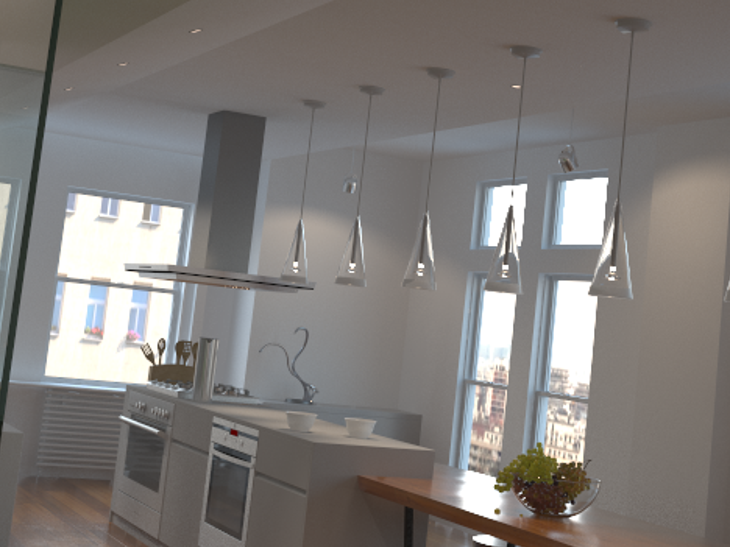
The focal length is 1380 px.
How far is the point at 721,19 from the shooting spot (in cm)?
472

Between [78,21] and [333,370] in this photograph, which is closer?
[78,21]

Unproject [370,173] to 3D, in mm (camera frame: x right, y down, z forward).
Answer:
(43, -791, 10924)

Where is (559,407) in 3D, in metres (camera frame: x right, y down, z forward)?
(1.27, 0.87, 9.16)

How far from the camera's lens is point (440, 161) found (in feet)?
35.6

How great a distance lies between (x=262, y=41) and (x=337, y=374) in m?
5.17

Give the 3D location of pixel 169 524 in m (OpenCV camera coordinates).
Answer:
(-1.05, 1.34, 7.61)

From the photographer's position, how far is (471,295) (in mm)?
10288

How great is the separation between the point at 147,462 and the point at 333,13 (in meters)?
3.66

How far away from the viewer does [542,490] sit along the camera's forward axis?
17.3ft

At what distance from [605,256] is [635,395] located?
345 centimetres

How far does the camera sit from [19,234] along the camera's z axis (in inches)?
93.8

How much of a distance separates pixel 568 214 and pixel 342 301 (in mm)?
2262

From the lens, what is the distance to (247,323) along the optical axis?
34.7ft

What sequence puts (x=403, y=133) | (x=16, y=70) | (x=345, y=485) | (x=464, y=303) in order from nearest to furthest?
1. (x=16, y=70)
2. (x=345, y=485)
3. (x=403, y=133)
4. (x=464, y=303)

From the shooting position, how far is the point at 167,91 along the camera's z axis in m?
7.68

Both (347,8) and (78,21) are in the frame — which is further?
(347,8)

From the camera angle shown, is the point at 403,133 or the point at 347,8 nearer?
the point at 347,8

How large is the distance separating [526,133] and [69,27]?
4674 millimetres

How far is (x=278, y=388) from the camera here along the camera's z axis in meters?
10.6

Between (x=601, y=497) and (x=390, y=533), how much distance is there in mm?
2684

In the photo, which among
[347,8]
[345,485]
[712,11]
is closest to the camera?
[712,11]

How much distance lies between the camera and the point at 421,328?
10835 mm
